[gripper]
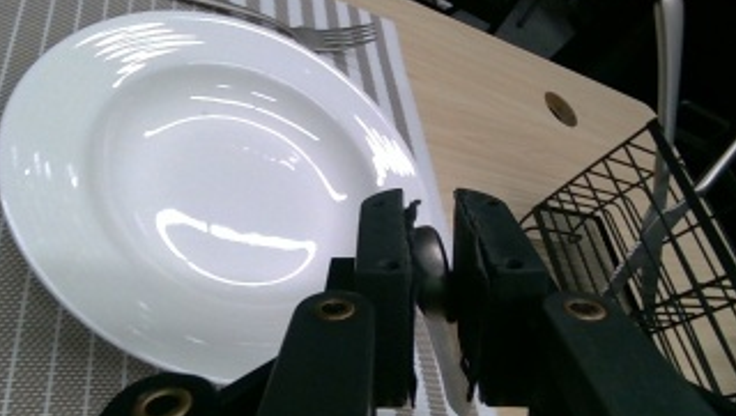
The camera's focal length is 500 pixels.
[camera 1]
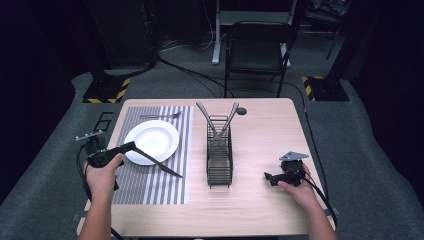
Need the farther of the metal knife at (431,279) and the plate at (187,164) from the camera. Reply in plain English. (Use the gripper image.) The plate, by depth.
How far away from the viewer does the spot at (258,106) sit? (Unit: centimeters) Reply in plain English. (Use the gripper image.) It's about 30.2 cm away.
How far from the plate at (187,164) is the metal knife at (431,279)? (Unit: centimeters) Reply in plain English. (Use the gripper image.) Approximately 20.7 cm.
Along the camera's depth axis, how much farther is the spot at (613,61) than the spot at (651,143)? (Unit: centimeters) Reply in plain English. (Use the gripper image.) Something like 98.6 cm.
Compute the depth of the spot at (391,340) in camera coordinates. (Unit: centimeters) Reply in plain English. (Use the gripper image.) Approximately 7.7 cm.
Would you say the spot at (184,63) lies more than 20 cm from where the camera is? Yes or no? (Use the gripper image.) yes
